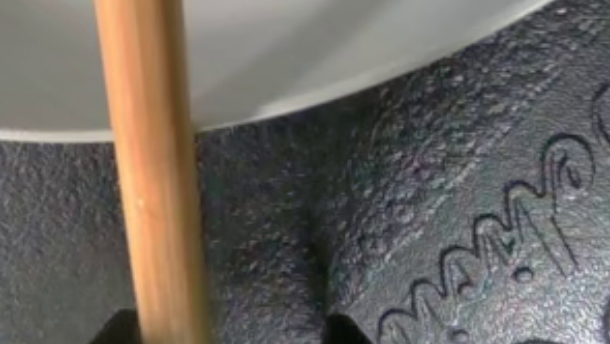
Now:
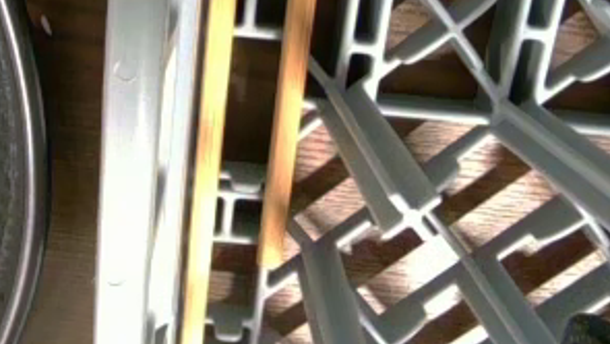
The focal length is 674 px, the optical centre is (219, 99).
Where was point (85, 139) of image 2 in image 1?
out of view
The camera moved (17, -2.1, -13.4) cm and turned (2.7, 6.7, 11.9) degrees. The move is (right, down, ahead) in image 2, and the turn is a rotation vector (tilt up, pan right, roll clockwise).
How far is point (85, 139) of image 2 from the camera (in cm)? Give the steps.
In image 1: out of view, so can't triangulate
Depth by eye ≈ 22.3 cm
